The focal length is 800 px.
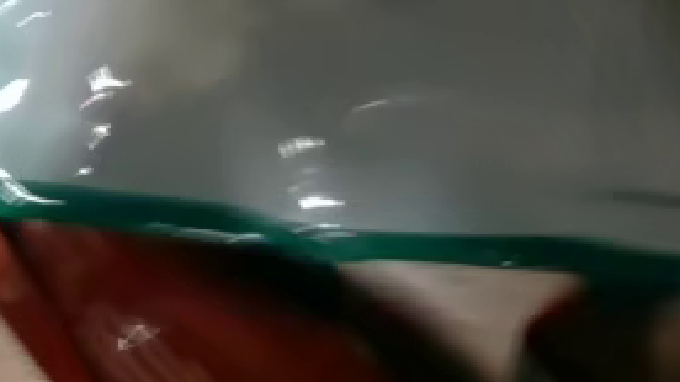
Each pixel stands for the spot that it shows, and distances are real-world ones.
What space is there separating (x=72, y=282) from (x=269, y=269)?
24 millimetres

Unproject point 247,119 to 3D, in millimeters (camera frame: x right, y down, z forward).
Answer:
(-8, -6, 66)

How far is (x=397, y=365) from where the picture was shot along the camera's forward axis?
0.343ft

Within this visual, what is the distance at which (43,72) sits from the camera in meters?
0.064

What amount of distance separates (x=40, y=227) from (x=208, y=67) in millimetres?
32

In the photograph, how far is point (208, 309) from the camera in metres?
0.090

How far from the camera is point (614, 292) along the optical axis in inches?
3.68

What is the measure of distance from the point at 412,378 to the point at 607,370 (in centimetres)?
2.2

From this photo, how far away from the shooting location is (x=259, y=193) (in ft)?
0.229

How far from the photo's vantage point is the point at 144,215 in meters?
0.071

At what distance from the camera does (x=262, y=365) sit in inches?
3.62

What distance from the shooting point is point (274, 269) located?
0.098 metres

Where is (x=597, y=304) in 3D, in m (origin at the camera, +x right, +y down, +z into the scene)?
(0.028, 0.012, 0.095)

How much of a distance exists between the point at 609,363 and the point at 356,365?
28mm

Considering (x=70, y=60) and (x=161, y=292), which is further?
(x=161, y=292)

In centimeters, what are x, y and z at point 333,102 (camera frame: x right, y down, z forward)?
(-0.1, -0.7, 6.5)

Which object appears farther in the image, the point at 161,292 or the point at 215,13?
the point at 161,292

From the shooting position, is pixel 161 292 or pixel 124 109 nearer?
pixel 124 109

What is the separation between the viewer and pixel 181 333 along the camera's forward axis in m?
0.089

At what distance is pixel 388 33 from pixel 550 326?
0.049 metres

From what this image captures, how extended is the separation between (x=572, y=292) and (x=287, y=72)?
0.159ft
